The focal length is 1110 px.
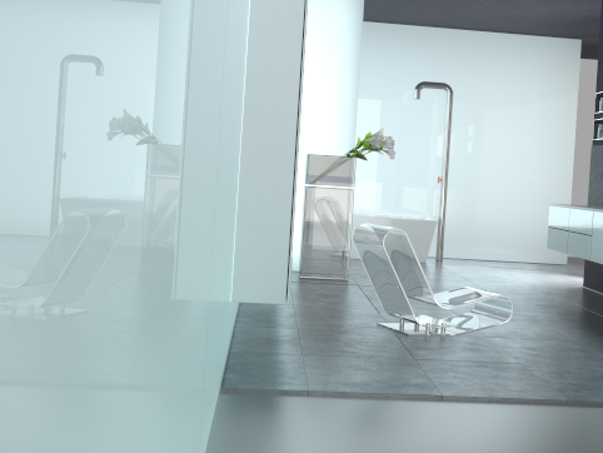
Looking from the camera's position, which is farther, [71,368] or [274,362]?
[274,362]

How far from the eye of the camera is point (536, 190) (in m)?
18.1

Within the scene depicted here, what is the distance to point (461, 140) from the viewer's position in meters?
18.0

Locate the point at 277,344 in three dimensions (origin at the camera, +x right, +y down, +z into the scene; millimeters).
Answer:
(-171, 864, 8234)

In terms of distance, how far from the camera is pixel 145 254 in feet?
6.50

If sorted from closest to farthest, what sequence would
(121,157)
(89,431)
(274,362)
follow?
(89,431) < (121,157) < (274,362)

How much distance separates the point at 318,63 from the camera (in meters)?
14.1

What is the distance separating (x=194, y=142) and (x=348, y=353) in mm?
5112

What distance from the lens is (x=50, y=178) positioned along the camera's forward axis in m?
1.08

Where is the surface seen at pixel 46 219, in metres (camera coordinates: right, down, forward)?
(-0.24, -0.01, 1.08)

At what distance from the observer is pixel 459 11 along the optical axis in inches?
637

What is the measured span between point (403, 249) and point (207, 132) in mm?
5693

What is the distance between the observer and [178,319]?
287cm

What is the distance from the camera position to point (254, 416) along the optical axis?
19.5ft

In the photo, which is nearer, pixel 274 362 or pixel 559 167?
pixel 274 362

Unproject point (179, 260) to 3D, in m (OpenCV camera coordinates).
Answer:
(-0.30, 0.08, 2.78)

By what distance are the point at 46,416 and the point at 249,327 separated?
794 cm

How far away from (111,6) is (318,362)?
20.6 ft

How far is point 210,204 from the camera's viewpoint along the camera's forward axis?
13.5 feet

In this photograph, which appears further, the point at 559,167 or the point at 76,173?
the point at 559,167

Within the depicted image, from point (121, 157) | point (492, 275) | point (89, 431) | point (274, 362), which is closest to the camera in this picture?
point (89, 431)

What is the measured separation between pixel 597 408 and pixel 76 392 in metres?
5.63

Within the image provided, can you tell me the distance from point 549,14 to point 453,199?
3694mm
